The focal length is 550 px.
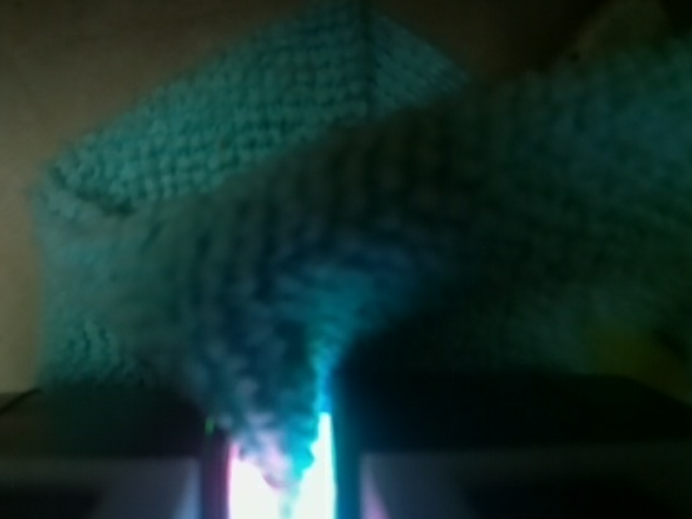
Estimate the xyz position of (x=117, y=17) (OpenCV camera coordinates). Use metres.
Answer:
(-0.035, -0.038, 0.079)

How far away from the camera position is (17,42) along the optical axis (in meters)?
0.08

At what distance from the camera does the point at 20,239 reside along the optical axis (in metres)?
0.08

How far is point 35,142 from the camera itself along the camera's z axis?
0.263 ft

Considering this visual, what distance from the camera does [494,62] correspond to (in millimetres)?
84

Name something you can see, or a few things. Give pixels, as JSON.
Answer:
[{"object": "blue cloth", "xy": [302, 224]}]

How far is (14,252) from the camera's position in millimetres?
81

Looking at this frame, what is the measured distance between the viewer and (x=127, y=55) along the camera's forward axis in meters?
0.08

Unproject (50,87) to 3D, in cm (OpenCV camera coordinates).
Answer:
(-4.6, -2.7, 7.9)

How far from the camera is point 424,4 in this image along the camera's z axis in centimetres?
8.2

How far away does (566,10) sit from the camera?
0.277 feet
